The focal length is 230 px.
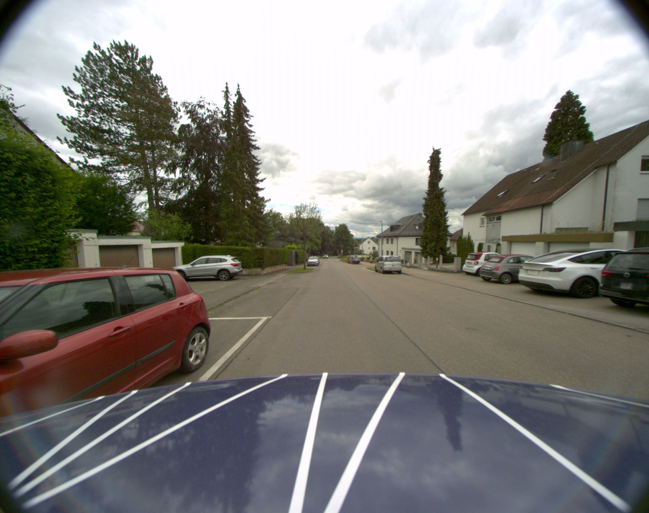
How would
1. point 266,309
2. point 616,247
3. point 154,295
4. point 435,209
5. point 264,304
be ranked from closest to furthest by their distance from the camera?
point 154,295, point 266,309, point 264,304, point 616,247, point 435,209

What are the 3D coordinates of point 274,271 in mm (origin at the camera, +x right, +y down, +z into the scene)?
(-5200, 1235, 23129)

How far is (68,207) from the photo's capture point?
4.36 m

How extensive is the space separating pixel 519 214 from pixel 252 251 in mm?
22815

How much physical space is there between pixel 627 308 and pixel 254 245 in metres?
20.1

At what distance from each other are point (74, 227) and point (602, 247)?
18.3 metres

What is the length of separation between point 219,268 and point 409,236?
39.6 meters

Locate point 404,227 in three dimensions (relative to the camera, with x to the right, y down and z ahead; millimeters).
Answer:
(16354, -6594, 47299)

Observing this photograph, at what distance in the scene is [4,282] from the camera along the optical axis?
3.60 meters

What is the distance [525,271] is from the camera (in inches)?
347

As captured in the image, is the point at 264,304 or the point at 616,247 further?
the point at 616,247

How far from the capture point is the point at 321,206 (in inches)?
1000

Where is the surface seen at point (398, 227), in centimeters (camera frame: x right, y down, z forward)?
(1614, -697, 5023)

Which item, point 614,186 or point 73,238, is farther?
point 614,186

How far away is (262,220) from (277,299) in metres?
15.9

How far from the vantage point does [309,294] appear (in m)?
10.1

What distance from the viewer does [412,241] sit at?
45.9 meters

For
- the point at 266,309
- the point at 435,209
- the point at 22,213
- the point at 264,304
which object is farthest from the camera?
the point at 435,209

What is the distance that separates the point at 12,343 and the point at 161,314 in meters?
1.17

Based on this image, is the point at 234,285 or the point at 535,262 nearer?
the point at 535,262

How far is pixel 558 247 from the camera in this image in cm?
1263

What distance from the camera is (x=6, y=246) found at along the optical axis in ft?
11.8

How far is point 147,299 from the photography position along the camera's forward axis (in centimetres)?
301
